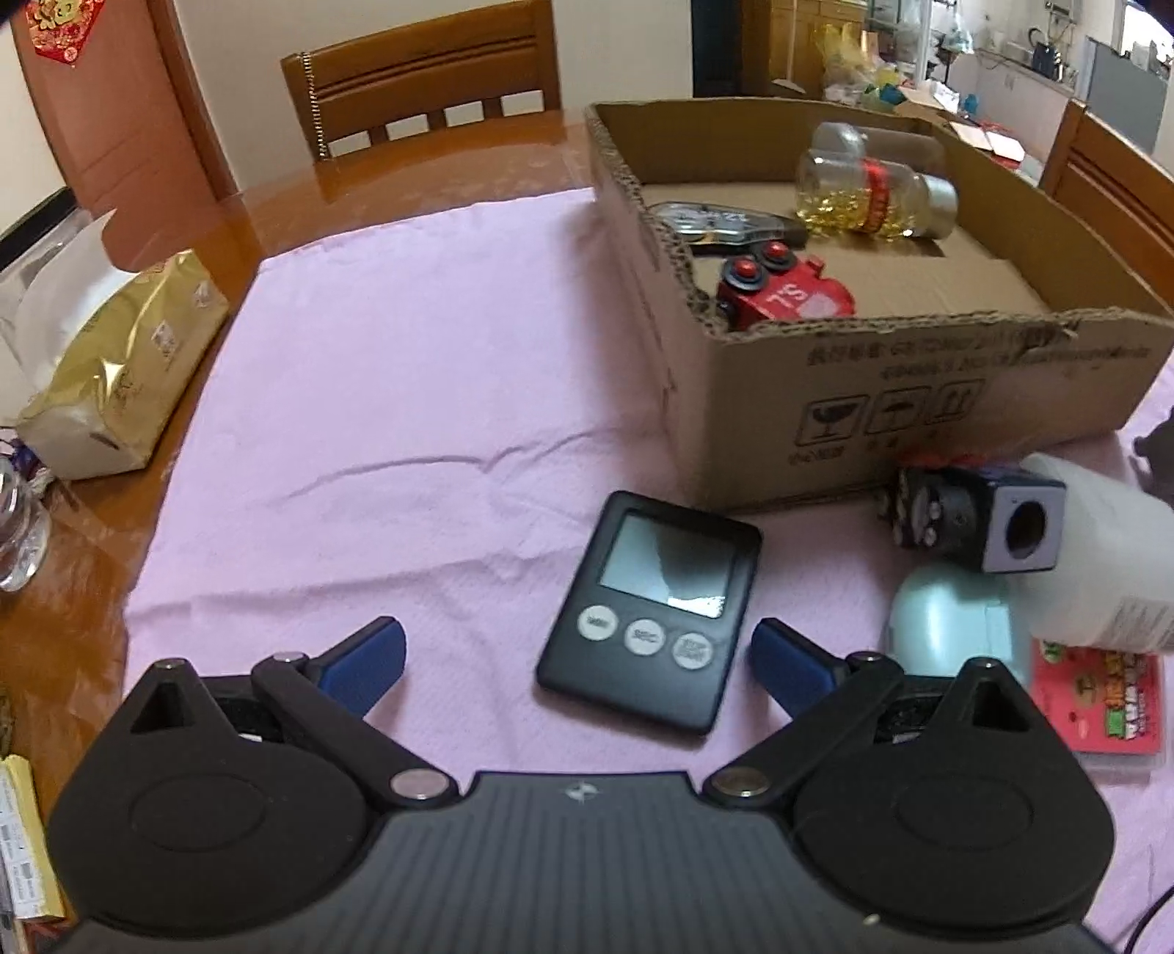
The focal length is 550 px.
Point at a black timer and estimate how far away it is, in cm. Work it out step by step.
Pixel: (650, 617)
Edge pixels: (571, 584), (738, 633)
Size in the image = √((738 - 571)² + (633 - 584)²) = 174 px
Physical size ≈ 5.0 cm
Depth = focal length · physical size / size in the image = 550 · 5.0 / 174 = 15.8 cm
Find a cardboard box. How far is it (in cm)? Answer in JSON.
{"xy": [960, 359], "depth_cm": 12.7}
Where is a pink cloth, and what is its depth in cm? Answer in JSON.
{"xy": [425, 405], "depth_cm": 21.9}
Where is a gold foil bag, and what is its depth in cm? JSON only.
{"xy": [119, 379], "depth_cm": 19.6}
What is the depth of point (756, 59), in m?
2.66
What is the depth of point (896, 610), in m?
0.14
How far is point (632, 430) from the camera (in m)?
0.20
